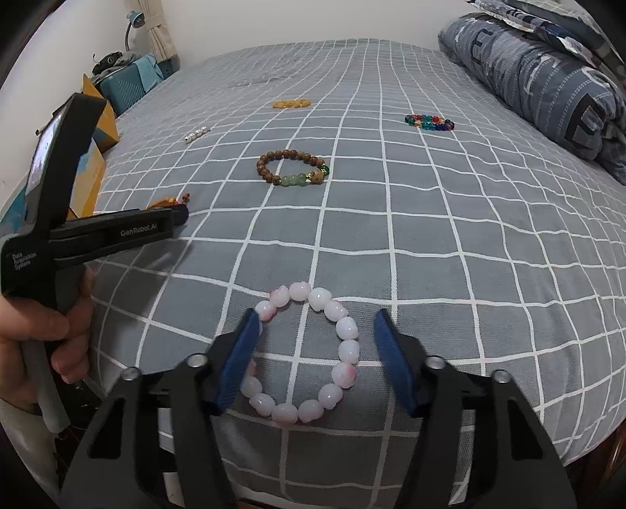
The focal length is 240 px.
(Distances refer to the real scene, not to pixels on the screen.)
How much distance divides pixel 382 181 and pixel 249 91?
0.483 m

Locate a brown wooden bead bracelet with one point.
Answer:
[291, 167]

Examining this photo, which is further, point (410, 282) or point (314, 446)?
point (410, 282)

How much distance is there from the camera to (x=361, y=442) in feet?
0.284

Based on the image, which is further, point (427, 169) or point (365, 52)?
point (365, 52)

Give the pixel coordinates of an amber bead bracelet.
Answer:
(291, 103)

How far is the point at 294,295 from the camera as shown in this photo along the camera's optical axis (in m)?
0.130

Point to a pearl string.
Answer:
(197, 134)

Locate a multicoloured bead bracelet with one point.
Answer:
[429,121]

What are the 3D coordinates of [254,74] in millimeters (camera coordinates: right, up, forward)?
(-223, 615, 630)

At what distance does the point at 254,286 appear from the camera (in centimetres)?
13.9

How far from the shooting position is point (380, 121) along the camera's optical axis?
10.84 inches

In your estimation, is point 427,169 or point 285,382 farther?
point 427,169

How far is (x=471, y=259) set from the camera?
14.1 centimetres

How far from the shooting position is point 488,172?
0.663ft

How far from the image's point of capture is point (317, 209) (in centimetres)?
17.9

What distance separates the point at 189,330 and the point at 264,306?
0.049 meters

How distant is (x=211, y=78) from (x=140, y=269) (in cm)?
95.0

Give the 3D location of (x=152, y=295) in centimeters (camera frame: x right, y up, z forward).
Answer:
(-11.4, -2.8, 13.4)

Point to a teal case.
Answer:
(125,86)

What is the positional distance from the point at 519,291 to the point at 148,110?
1033 millimetres

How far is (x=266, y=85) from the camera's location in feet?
1.629

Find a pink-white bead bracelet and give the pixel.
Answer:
(309, 358)
